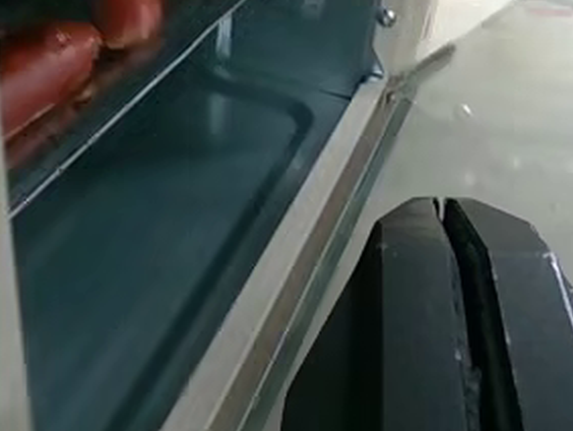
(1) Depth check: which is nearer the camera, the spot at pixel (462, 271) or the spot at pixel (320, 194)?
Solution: spot at pixel (462, 271)
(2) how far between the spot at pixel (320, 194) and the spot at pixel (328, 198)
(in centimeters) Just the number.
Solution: 0.4
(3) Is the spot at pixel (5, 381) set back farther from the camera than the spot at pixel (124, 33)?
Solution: no
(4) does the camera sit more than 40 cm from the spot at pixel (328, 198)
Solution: no
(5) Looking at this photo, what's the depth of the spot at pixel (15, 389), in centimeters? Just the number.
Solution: 8.9
